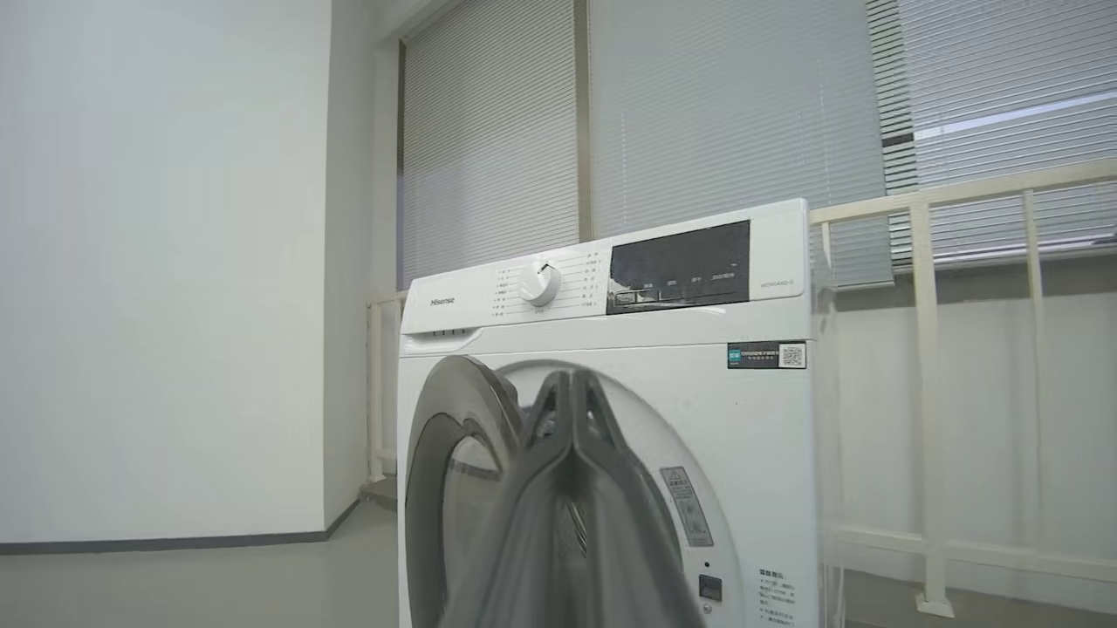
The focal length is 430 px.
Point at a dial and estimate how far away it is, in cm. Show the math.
Pixel: (541, 277)
Opposite edges: (521, 271), (556, 294)
Size in the image = sqrt((556 - 521)^2 + (294 - 271)^2) = 42 px
Physical size: about 5.0 cm
Depth = focal length * physical size / size in the image = 430 * 5.0 / 42 = 51.2 cm
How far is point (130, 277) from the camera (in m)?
1.336
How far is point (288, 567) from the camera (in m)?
1.263
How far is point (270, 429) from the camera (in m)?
1.471
